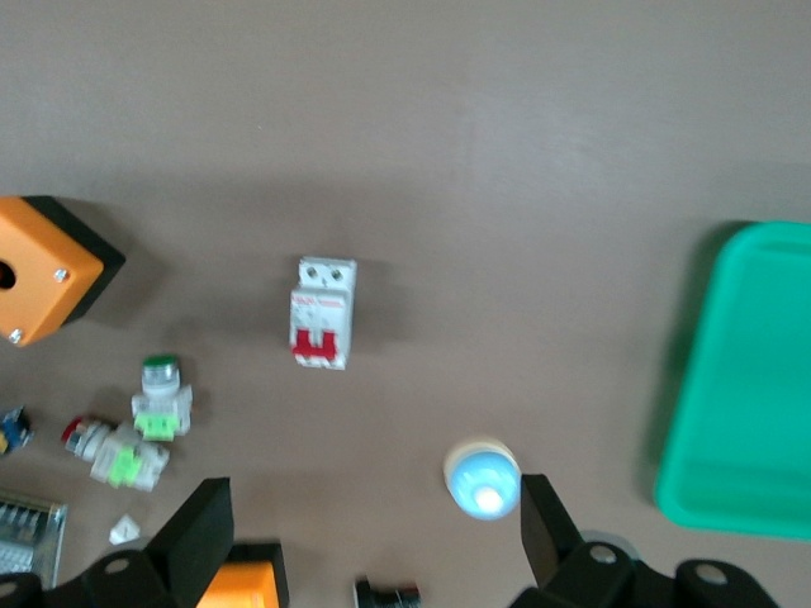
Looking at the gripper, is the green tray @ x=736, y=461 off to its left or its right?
right
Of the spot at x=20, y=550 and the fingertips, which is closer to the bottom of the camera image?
the spot at x=20, y=550
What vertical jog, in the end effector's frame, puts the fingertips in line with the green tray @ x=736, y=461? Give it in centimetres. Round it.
down 11 cm
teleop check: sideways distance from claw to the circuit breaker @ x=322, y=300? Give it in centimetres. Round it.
left 5 cm
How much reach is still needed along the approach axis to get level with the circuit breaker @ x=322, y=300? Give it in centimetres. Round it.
~18 cm
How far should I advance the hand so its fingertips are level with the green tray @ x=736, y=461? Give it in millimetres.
~258 mm
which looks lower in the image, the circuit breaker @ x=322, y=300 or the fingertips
the fingertips
